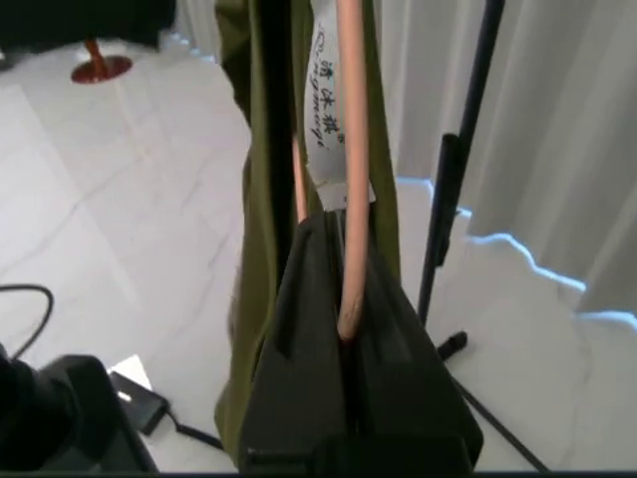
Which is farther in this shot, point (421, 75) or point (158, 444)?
point (421, 75)

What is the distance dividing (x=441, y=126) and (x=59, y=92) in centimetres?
233.0

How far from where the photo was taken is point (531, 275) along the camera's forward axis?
138.5cm

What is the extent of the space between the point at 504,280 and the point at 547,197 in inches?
11.13

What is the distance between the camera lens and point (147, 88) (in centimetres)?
246.8

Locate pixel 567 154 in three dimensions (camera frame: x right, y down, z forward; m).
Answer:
(0.658, -0.224, 1.169)

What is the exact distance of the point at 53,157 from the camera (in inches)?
79.65

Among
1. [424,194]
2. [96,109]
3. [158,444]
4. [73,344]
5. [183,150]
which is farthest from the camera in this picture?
[96,109]

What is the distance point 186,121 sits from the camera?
85.48 inches

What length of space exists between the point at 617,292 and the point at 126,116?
2.287m

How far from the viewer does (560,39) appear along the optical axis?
1047 mm

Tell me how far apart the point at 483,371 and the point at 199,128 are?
1.678 m

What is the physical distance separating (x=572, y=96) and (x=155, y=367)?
4.356ft

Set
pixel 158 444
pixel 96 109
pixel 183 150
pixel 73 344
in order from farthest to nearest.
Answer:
pixel 96 109
pixel 183 150
pixel 73 344
pixel 158 444

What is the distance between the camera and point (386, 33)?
1510 millimetres

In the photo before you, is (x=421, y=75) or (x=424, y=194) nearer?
(x=421, y=75)

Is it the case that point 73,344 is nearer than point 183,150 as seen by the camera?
Yes

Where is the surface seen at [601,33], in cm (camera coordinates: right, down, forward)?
(62.2, -45.2, 96.9)

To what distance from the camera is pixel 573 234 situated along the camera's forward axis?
125.7 cm

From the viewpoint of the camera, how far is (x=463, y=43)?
1.248 m

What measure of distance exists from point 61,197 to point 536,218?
185.2 centimetres

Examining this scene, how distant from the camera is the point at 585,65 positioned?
1031 millimetres

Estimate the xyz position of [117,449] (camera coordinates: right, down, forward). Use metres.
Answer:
(-0.186, 0.194, 0.381)
